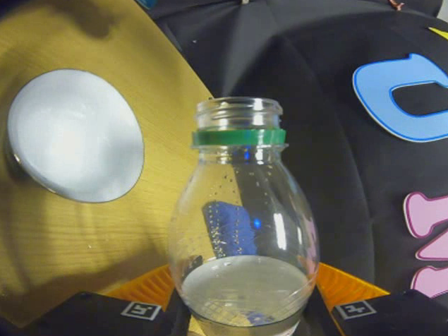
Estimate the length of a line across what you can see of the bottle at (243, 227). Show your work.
True size ≈ 6.1 cm
Edges: (169, 227), (314, 227)
Apparent size = 314 − 169 = 145 px
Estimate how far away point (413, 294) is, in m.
0.073
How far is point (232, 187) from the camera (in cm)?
8.4
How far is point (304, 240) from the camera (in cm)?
9.0
